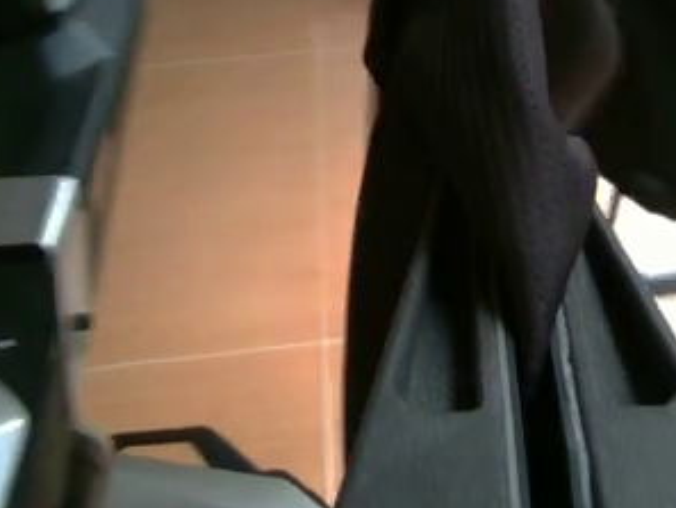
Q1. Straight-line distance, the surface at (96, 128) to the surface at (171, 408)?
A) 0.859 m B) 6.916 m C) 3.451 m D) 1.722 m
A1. A)

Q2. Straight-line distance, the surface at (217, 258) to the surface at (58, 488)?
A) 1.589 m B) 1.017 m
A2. B)

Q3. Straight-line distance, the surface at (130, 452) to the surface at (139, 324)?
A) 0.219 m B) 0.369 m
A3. B)

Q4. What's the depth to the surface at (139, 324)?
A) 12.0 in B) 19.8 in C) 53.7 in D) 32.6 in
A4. C)

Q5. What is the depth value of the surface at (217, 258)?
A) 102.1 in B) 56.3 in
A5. B)

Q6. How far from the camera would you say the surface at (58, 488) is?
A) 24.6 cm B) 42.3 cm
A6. B)

